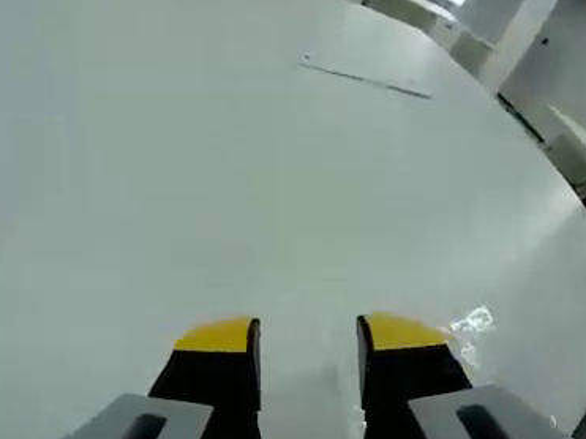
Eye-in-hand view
<question>Which of these is closer to the viewer: the thin flat strip at pixel (368, 79) or the white table at pixel (109, 147)? Return JSON.</question>
<answer>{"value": "white table"}</answer>
<question>Please tell me the depth of the spot at (359, 33) as seen from the camera. Measure in cm. Return JSON.</question>
<answer>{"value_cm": 67.3}</answer>
<question>What depth does the camera see the spot at (379, 190) at in cm? Return JSON.</question>
<answer>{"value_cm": 32.7}</answer>
<question>How far off is the spot at (160, 141) from whoever took this picture in cm? Return JSON.</question>
<answer>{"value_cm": 25.7}</answer>
<question>How far from the camera would you say the spot at (334, 319) is in cm? Return JSON.</question>
<answer>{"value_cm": 22.0}</answer>
<question>What depth does the camera see the spot at (165, 270) at in cm? Return JSON.</question>
<answer>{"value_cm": 19.6}</answer>
<question>Depth to the spot at (570, 172), please. Measure in cm. Return JSON.</question>
<answer>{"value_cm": 152.4}</answer>
<question>What distance is there between the white table at pixel (109, 147) and the thin flat strip at pixel (368, 79) in cm? Return JSON.</question>
<answer>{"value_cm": 42.3}</answer>
